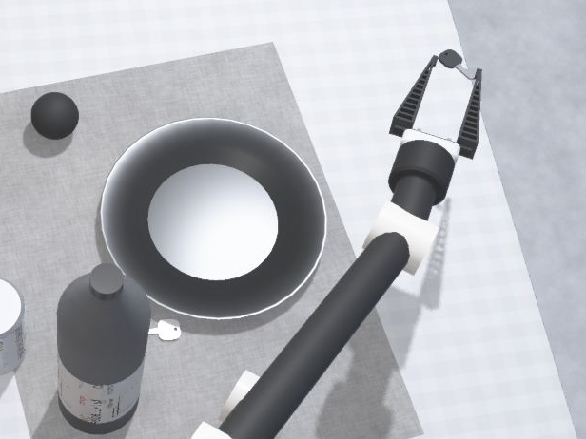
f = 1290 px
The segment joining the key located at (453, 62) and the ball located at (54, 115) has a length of 47 centimetres.
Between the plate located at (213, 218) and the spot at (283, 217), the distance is 8 centimetres.
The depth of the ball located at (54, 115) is 151 centimetres.
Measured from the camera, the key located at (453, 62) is 148 centimetres away.
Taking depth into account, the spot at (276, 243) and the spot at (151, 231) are 15 centimetres apart.
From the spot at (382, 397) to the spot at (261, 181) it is 30 centimetres.
